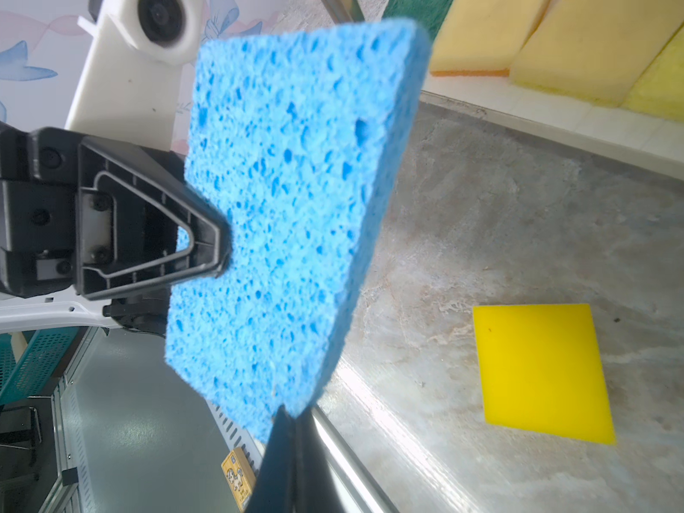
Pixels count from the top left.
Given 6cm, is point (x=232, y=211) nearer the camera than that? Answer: Nope.
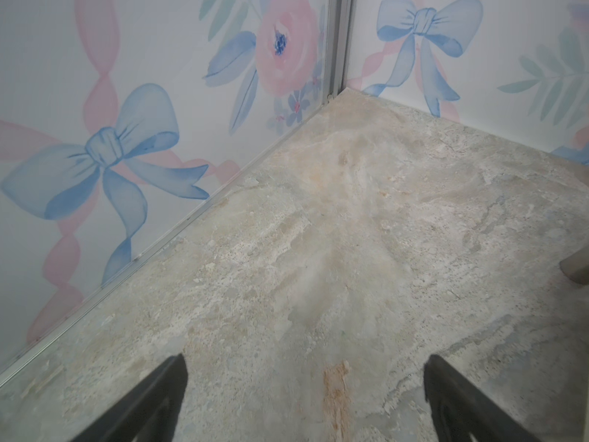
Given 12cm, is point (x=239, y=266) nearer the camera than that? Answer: Nope.
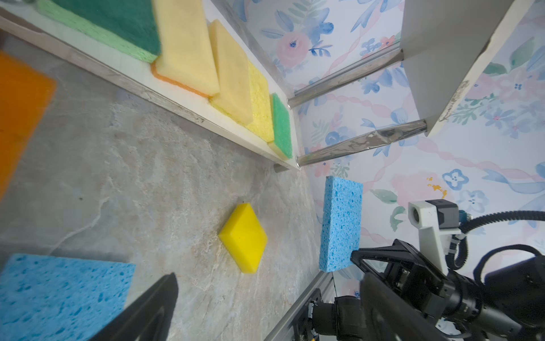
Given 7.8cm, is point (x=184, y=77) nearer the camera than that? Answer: Nope.
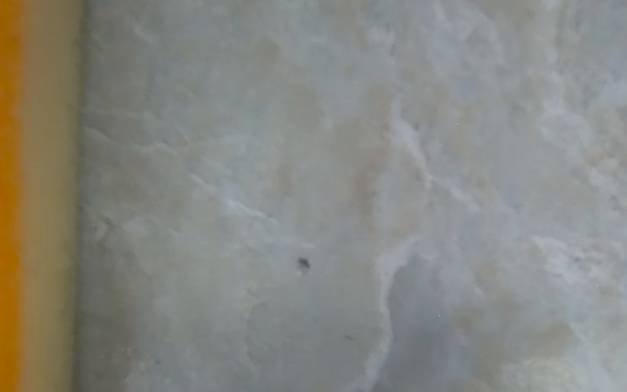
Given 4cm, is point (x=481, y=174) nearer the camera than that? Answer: Nope.
